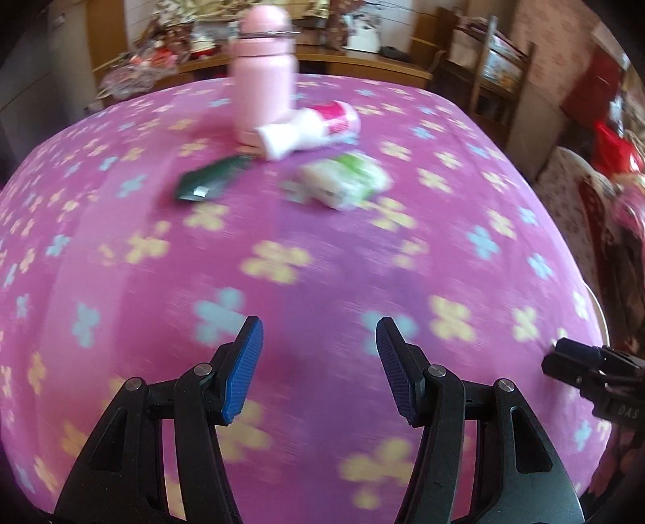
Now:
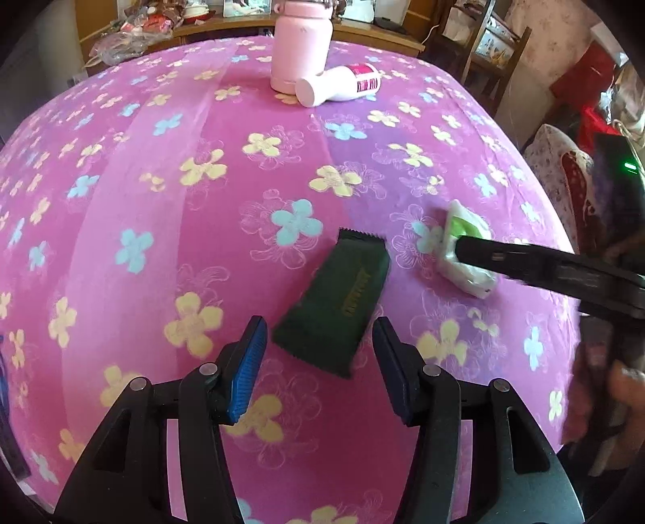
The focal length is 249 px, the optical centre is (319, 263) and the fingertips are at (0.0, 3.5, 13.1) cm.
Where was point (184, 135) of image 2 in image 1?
[141, 201]
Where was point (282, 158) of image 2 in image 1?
[222, 232]
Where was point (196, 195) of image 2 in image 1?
[135, 276]
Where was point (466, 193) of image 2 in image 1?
[454, 258]
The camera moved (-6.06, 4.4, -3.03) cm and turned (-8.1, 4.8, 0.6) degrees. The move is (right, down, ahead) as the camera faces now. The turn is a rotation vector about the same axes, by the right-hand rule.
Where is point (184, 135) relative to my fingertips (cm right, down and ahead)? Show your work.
Match in image 1: (141, 201)
Lens distortion: too large to triangulate
Depth by eye: about 20.6 cm
Right of the camera: about -14.0 cm
Down from the camera: about -13.3 cm
Offset = (right, down, depth) - fingertips = (-14.0, -13.3, 20.6) - (0.0, 3.5, 13.1) = (-14.0, -16.8, 7.5) cm
Between the fingers? no
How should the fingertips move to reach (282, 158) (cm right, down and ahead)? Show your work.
Match in image 1: (222, 232)
Lens distortion: small
Without the rotation = (222, 232) rotated by (8.1, -4.8, -0.6) degrees = (193, 195)
Parallax in x = 193 - 282 = -89 px
Pixels from centre = 193 - 319 = -126 px
Depth = (focal length * move right - pixels from centre * move ahead) / parallax = (249 * (-6.06) - (-126) * (-3.03)) / (-89) = (-1508.94 - 381.78) / (-89) = -1890.72 / (-89) = 21.2 cm
Right of the camera: about -3.4 cm
Down from the camera: about -9.7 cm
Offset = (right, down, depth) - fingertips = (-3.4, -9.7, 21.2) - (0.0, 3.5, 13.1) = (-3.4, -13.2, 8.1) cm
Between the fingers? no
